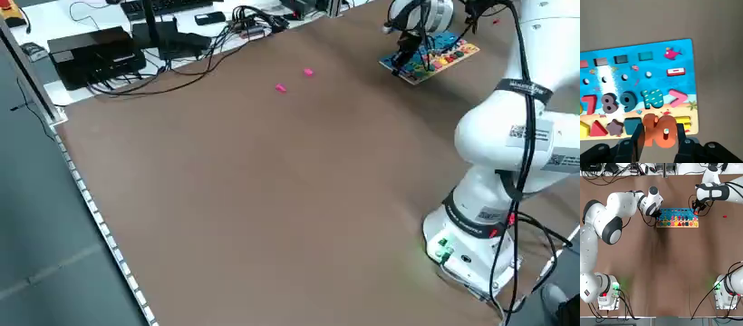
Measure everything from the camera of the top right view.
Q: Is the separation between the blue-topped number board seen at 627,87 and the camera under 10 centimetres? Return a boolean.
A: False
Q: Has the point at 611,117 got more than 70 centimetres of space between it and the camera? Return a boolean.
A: False
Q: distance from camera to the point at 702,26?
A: 21.6 centimetres.
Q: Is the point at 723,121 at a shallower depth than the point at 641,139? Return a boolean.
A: False
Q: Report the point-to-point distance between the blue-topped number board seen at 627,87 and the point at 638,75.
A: 3.2 centimetres.
